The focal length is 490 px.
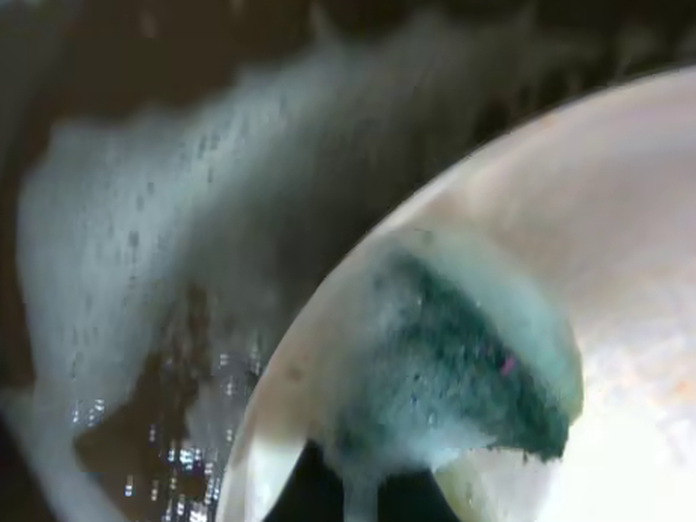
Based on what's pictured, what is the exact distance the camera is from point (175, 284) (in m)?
0.097

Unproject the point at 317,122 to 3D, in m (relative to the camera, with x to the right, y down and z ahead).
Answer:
(-0.006, -0.026, 0.091)

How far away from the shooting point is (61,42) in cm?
8.7

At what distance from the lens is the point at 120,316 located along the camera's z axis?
98 mm

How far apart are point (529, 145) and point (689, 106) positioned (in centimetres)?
3.0

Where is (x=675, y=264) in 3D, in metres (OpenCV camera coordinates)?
(0.065, 0.001, 0.095)

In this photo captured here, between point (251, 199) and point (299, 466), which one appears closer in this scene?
point (299, 466)

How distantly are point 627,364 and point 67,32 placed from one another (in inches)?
4.90

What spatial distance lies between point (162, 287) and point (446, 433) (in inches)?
2.36

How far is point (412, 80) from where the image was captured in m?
0.090

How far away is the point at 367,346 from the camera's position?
0.081m

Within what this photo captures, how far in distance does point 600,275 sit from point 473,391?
0.037 m

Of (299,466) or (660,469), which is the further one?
(660,469)

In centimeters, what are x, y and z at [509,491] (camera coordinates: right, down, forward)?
(3.5, 5.0, 10.4)

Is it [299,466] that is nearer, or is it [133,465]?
[299,466]

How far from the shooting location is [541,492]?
0.342 feet

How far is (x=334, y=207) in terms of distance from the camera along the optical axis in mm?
95

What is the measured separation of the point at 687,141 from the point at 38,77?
0.118 meters

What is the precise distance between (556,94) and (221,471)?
0.338 feet

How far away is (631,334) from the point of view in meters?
0.098

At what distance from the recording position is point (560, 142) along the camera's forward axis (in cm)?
8.7
